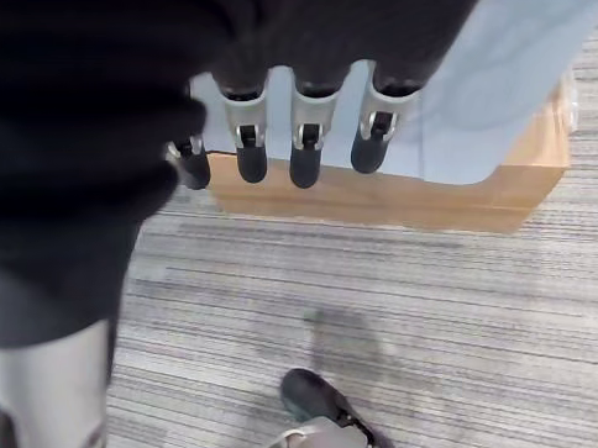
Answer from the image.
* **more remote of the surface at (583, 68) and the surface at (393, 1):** The surface at (583, 68).
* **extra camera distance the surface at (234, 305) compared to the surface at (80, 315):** 58.1 centimeters.
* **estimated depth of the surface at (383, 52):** 9.0 centimeters.
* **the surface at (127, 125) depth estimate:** 5.3 centimeters.
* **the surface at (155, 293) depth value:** 66.5 centimeters.
